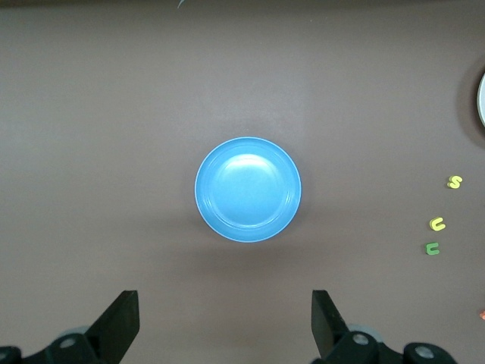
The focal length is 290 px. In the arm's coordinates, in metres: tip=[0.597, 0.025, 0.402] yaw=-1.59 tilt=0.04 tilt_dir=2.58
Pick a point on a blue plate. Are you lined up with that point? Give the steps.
Blue plate: pixel (248, 190)
Going straight down, the gripper lands at: (243, 192)
Error right in the picture ≈ 0.009 m
Error up in the picture ≈ 0.003 m
Picture right, in the arm's axes = (cos(yaw), sin(yaw)) = (cos(-1.59), sin(-1.59)) = (-0.019, -1.000)
Picture up, in the arm's axes = (-sin(yaw), cos(yaw)) = (1.000, -0.019)
Move = error right × picture right + error up × picture up = 0.009 × (-0.019, -1.000) + 0.003 × (1.000, -0.019) = (0.003, -0.009) m
Goal = tip + move = (0.597, 0.025) + (0.003, -0.009) = (0.600, 0.016) m
Length of the move = √(0.003² + (-0.009)²) = 0.009 m
Lined up (within 0.02 m)? 0.009 < 0.02, so yes
